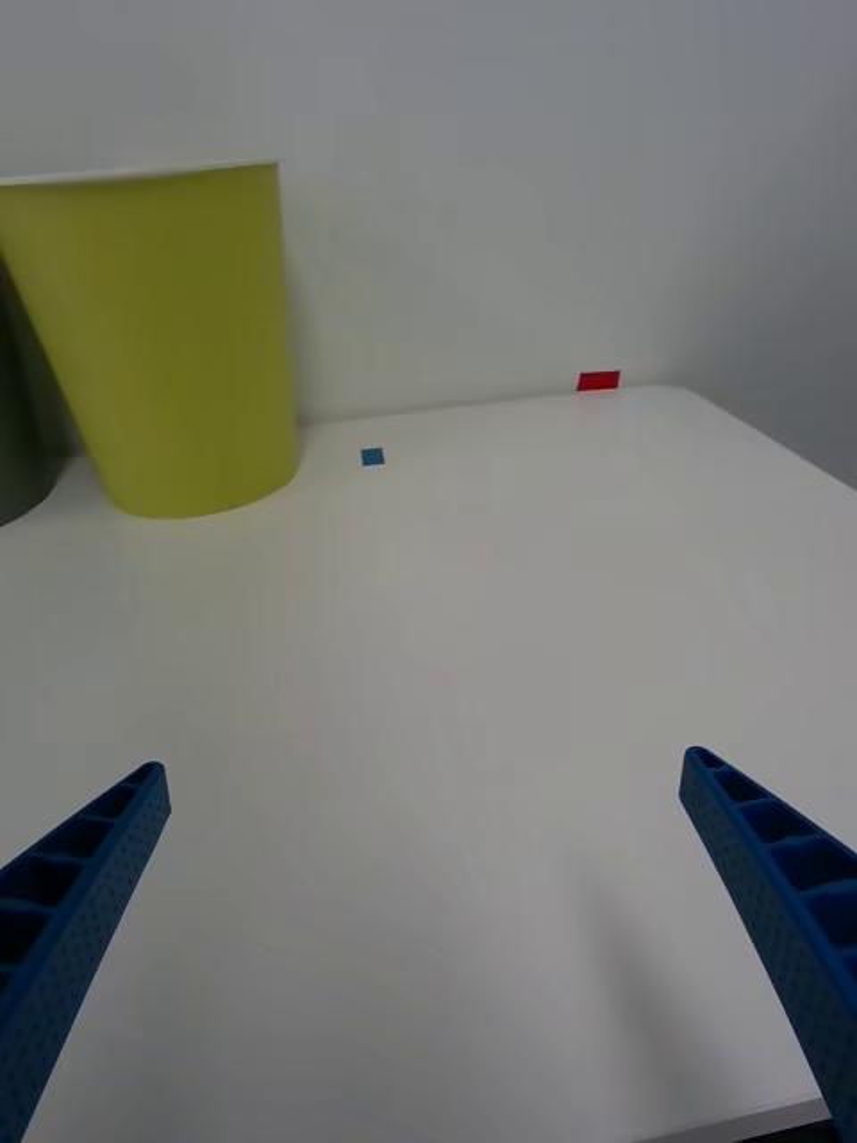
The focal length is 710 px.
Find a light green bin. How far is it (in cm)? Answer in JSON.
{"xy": [177, 340], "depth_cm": 47.2}
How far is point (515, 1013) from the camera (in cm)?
21.0
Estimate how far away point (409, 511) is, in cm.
51.8
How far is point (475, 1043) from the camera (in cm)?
20.5
